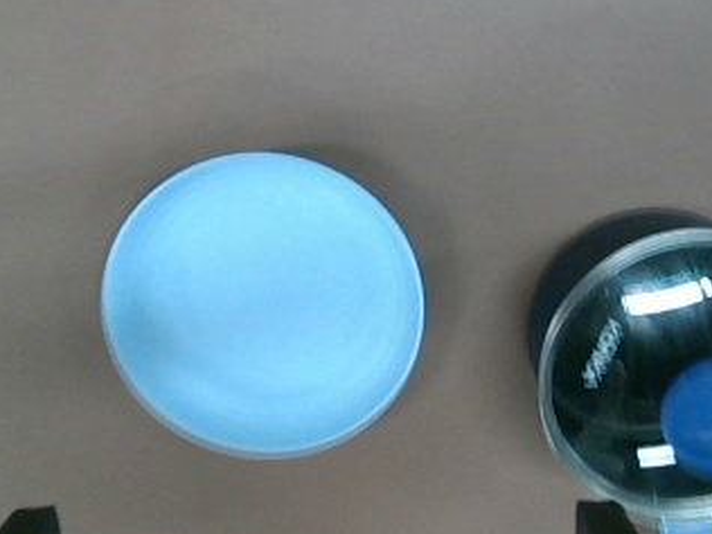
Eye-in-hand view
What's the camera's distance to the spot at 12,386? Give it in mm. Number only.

592

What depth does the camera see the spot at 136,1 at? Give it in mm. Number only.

519

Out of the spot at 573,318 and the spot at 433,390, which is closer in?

spot at 573,318

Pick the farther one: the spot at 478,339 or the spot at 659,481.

spot at 478,339

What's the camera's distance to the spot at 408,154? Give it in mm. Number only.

539

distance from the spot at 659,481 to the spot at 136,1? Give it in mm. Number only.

413

